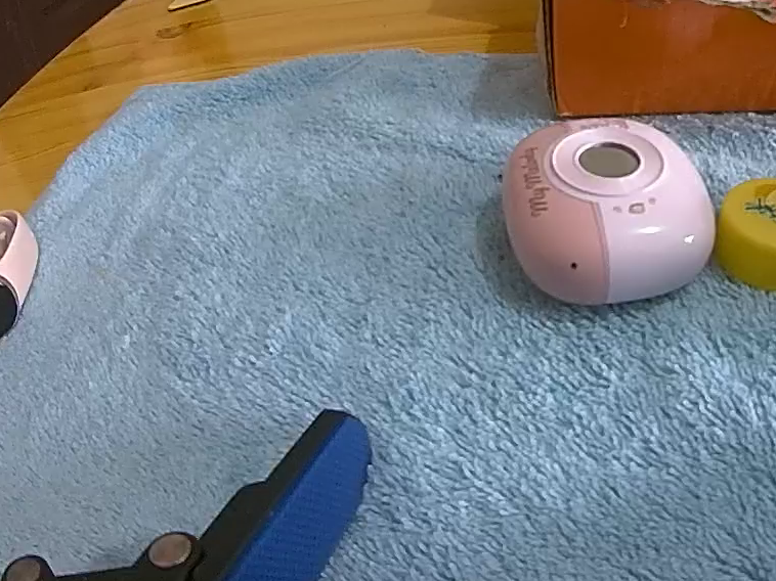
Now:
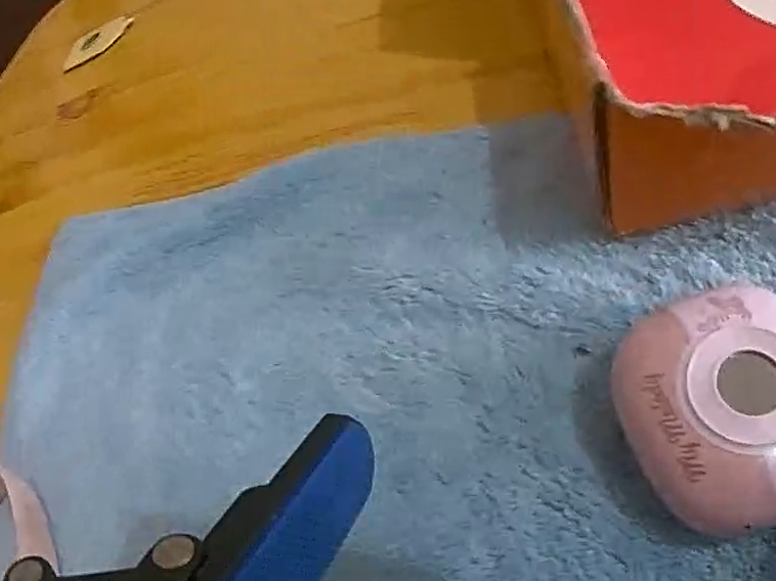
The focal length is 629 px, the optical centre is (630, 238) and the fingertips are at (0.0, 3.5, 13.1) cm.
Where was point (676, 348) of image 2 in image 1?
[556, 136]
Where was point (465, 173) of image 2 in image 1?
[460, 75]
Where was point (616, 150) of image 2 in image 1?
[557, 26]
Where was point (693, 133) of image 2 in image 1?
[609, 3]
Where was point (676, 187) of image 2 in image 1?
[606, 71]
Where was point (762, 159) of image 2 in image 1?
[668, 37]
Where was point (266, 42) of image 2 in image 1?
[337, 3]
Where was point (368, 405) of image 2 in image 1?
[322, 196]
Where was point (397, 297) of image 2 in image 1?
[375, 135]
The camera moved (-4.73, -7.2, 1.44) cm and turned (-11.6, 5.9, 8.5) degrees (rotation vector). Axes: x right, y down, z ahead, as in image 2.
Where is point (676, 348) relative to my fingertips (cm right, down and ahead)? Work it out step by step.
In image 1: (556, 136)
Lens distortion: small
Corrected for the turn = (556, 136) rotated by (11.6, -5.9, -8.5) degrees = (458, 14)
Disparity in y = 14 - 348 = -334 px
Pixels from centre = 14 - 238 = -224 px
Depth = (focal length * move down - pixels from centre * move ahead) / disparity = (629 * (-7.2) - (-224) * 1.44) / (-334) = (-4528.8 - (-322.56)) / (-334) = -4206.24 / (-334) = 12.6 cm
Right of the camera = (x - centre x) * depth / focal length = (676 - 630) * 12.6 / 629 = 0.9 cm
Down from the camera = (y - centre y) * depth / focal length = (348 - 238) * 12.6 / 629 = 2.2 cm
Offset = (right, down, depth) - fingertips = (0.9, 2.2, 12.6) - (0.0, 3.5, 13.1) = (0.9, -1.3, -0.5) cm
Would closing now pinch that exact spot? maybe
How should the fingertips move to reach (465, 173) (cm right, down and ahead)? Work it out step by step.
In image 1: (460, 75)
Lens distortion: small
Corrected for the turn = (460, 75) rotated by (11.6, -5.9, -8.5) degrees = (337, -43)
Disparity in y = -43 - 173 = -216 px
Pixels from centre = -43 - 238 = -281 px
Depth = (focal length * move down - pixels from centre * move ahead) / disparity = (629 * (-7.2) - (-281) * 1.44) / (-216) = (-4528.8 - (-404.64)) / (-216) = -4124.16 / (-216) = 19.1 cm
Right of the camera ≈ -5.2 cm
Down from the camera ≈ -2.0 cm
Offset = (right, down, depth) - fingertips = (-5.2, -2.0, 19.1) - (0.0, 3.5, 13.1) = (-5.2, -5.5, 6.0) cm
Would closing now pinch that exact spot? no
